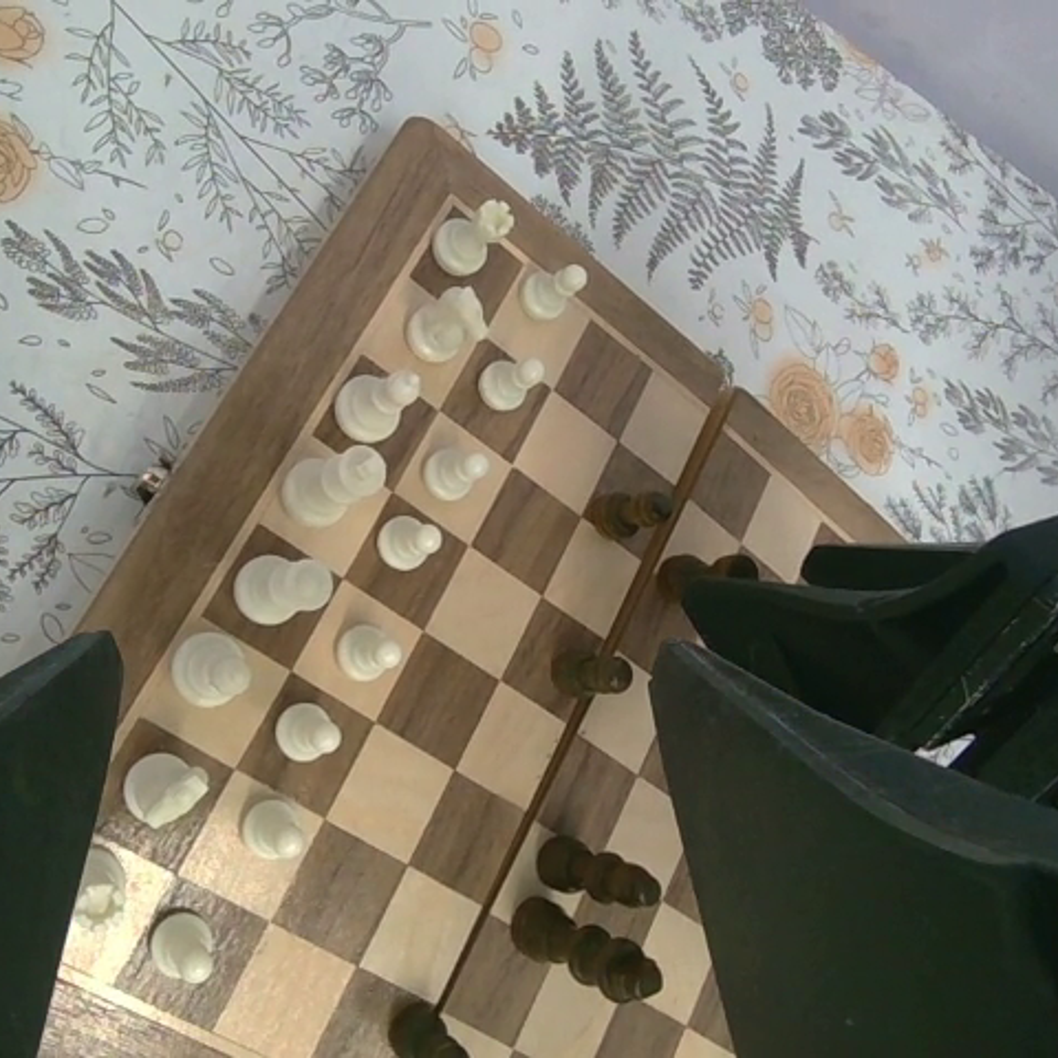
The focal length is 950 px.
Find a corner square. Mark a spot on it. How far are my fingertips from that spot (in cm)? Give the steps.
Where the fingertips would meet: at (389, 659), depth: about 14.9 cm
Corner square: at (602, 380), depth: about 32.0 cm
Forward = object depth - fingertip depth = 32.0 - 14.9 = 17.1 cm
Right of the fingertips: about 6.9 cm
Down from the fingertips: about -7.3 cm
Distance = sqrt(forward^2 + right^2 + down^2) = sqrt(17.1^2 + 6.9^2 + (-7.3)^2) = 19.8 cm
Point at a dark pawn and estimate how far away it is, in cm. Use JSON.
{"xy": [571, 869], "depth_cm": 28.6}
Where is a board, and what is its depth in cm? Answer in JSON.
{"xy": [479, 761], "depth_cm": 28.8}
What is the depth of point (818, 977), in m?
0.09
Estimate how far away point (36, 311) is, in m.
0.27
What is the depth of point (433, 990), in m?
0.27
